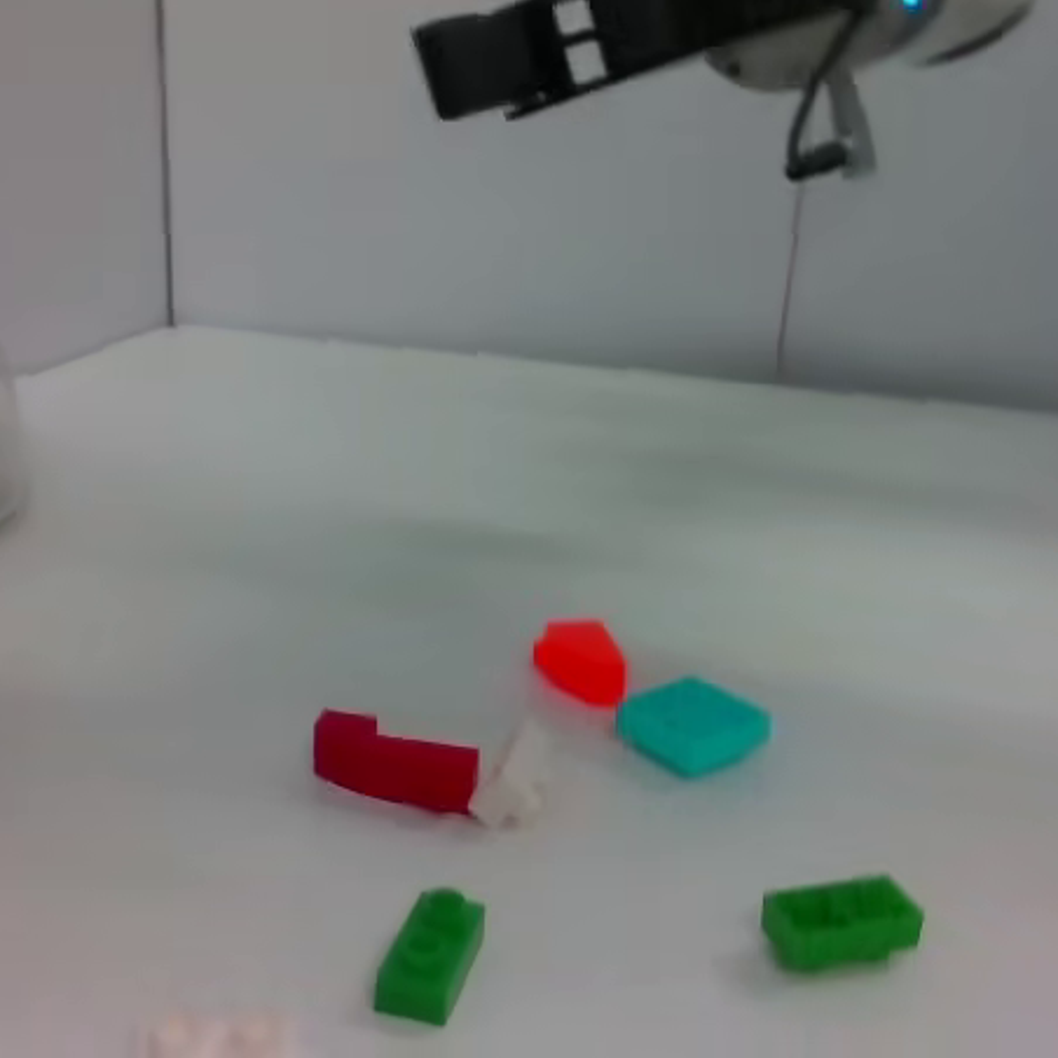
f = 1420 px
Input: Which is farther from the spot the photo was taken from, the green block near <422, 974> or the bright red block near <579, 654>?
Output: the bright red block
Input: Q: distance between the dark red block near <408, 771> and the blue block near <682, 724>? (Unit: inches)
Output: about 3.2 in
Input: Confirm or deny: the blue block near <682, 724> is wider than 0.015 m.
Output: yep
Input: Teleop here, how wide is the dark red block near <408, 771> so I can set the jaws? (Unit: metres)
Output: about 0.017 m
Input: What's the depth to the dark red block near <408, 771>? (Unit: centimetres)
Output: about 38.0 cm
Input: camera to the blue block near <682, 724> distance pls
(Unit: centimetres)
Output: about 40.3 cm
